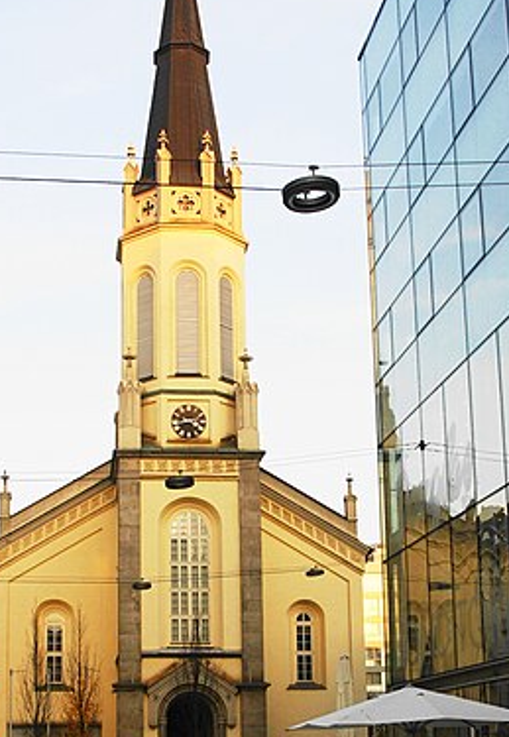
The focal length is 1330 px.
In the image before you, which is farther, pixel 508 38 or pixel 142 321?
pixel 142 321

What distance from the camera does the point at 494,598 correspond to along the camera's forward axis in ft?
86.7

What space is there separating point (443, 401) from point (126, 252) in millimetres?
31119

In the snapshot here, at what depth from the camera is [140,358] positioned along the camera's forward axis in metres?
56.9

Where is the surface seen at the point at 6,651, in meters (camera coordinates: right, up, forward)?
(-10.18, -11.63, 53.80)

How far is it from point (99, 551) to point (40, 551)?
249 cm

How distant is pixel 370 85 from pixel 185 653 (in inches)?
931

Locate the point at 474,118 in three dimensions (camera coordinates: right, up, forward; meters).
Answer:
(4.49, 5.09, 27.81)

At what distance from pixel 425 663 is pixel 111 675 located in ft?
84.2

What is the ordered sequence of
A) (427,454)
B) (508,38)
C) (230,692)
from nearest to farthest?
1. (508,38)
2. (427,454)
3. (230,692)

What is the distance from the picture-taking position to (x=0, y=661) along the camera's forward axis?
53.5 m

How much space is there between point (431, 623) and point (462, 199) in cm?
976

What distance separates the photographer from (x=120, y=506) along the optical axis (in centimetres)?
5280

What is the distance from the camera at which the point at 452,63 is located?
96.8ft

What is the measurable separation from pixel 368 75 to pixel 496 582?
16.8m

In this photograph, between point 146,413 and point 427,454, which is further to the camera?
point 146,413

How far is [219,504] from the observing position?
176ft

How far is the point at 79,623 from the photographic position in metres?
54.5

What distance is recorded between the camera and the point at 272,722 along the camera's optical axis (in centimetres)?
5347

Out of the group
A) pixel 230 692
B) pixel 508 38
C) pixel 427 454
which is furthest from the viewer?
pixel 230 692

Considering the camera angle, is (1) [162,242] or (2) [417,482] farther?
(1) [162,242]

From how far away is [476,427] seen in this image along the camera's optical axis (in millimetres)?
27342

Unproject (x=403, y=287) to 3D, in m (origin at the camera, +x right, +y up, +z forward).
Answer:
(3.66, 1.96, 33.04)
